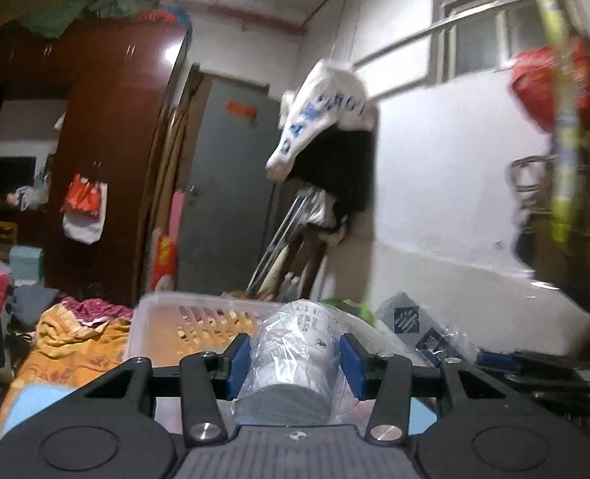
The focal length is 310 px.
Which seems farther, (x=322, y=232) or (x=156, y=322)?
(x=322, y=232)

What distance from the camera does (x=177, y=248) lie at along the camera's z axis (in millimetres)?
2463

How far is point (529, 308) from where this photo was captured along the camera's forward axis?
1.968 feet

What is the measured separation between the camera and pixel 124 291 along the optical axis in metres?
2.037

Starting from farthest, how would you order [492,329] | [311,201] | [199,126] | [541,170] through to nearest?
[199,126], [311,201], [492,329], [541,170]

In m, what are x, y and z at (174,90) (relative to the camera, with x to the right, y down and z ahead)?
(-1.058, -1.356, 2.364)

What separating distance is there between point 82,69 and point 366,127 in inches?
83.86

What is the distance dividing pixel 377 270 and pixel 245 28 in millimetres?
2767

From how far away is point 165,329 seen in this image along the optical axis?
12.46 inches

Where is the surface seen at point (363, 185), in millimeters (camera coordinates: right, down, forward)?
(302, -242, 1336)

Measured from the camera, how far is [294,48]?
2752 millimetres

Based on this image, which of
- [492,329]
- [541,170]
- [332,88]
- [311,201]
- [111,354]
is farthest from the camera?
[311,201]

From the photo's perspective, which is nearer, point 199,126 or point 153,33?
point 153,33

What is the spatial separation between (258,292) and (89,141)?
1.666m

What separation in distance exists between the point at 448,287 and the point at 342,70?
102.6 centimetres

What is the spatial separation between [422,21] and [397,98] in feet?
1.481

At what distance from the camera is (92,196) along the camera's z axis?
5.992 ft

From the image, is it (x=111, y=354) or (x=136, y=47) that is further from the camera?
(x=136, y=47)

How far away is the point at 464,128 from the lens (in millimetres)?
889

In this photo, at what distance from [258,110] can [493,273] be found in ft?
7.759

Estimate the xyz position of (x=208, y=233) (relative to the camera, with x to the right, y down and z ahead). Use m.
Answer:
(-0.735, -0.055, 2.560)

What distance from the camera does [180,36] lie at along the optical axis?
1.904 m

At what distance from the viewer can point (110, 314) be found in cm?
96.8
